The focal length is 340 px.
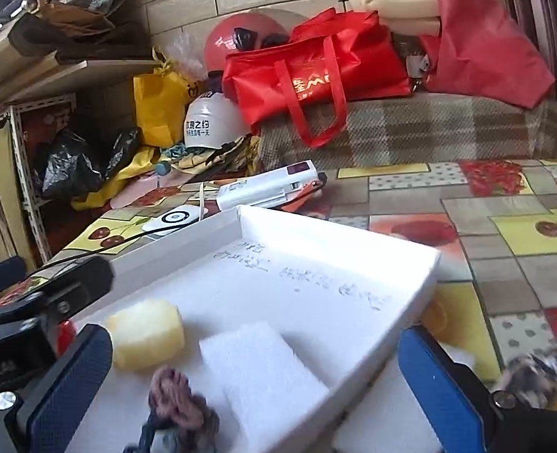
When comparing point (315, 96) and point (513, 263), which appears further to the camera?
point (315, 96)

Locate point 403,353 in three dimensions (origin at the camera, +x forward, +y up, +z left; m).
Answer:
(0.107, -0.043, -0.043)

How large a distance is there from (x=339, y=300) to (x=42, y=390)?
0.24 meters

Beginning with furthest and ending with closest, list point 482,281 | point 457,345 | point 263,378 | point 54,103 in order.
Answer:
1. point 54,103
2. point 482,281
3. point 457,345
4. point 263,378

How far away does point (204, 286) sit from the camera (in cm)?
32.3

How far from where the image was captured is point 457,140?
633 mm

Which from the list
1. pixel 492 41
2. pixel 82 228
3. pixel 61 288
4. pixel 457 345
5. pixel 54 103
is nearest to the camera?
pixel 61 288

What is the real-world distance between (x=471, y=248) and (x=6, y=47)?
3.123 feet

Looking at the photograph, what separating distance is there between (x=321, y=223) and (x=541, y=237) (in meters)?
0.26

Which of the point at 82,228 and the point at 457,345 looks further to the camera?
the point at 82,228

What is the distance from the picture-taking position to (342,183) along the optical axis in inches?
21.43

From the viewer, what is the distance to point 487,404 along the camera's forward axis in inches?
2.55

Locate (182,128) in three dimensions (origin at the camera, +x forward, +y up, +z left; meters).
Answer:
(0.928, 0.283, 0.272)

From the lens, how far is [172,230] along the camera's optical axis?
0.45 meters

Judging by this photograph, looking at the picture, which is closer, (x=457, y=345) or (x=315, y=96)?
(x=457, y=345)

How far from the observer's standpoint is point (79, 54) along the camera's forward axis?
0.69m

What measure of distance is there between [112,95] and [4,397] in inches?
50.38

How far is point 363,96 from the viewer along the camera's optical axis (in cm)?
68.2

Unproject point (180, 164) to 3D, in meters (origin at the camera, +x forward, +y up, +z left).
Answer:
(0.885, 0.166, 0.261)

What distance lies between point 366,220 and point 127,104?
104.7 centimetres

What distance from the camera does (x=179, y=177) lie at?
0.87 metres

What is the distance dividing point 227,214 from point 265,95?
404 mm

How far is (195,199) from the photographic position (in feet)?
1.97
